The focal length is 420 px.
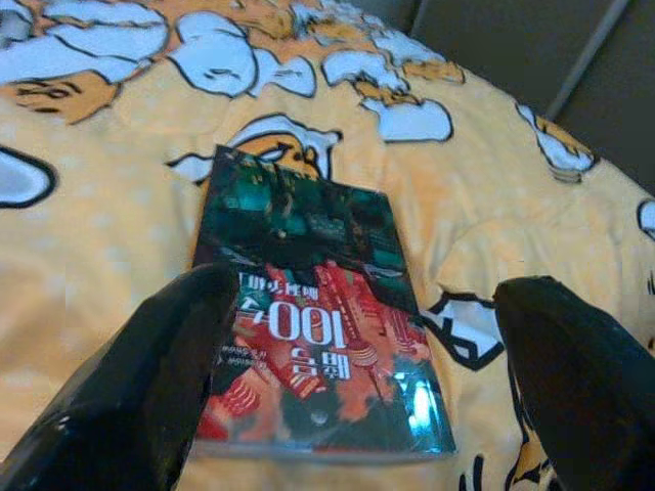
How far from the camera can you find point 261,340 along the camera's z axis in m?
0.205

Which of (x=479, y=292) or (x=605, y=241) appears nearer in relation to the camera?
(x=479, y=292)

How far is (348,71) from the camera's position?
1.739 feet

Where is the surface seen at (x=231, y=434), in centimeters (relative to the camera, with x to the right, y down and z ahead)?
(-4.3, 8.1, 17.6)

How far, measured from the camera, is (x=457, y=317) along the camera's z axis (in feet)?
0.859

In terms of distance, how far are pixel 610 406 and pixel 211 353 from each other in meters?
0.071

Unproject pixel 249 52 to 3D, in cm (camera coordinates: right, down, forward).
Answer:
(-10.0, -23.3, 49.8)

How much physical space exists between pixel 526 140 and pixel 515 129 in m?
0.024

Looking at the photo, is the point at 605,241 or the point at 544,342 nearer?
the point at 544,342

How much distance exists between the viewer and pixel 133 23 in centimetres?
50.8

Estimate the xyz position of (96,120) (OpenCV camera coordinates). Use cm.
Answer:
(-19.0, -10.1, 33.1)

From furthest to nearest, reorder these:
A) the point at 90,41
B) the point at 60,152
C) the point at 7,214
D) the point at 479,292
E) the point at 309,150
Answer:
the point at 90,41, the point at 309,150, the point at 479,292, the point at 60,152, the point at 7,214

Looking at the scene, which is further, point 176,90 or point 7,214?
point 176,90

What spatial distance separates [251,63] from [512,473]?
1.518 feet

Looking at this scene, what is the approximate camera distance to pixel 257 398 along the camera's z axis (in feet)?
0.611

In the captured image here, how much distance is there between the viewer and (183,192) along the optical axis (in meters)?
0.254

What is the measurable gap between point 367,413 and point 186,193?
0.543 feet

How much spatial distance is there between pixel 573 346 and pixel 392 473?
161 millimetres

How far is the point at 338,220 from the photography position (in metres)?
0.292

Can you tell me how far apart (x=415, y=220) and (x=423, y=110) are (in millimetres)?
226

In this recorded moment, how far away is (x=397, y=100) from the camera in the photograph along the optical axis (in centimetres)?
49.7

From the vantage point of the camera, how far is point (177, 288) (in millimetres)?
81

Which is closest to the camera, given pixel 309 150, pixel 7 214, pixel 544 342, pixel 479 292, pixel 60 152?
pixel 544 342
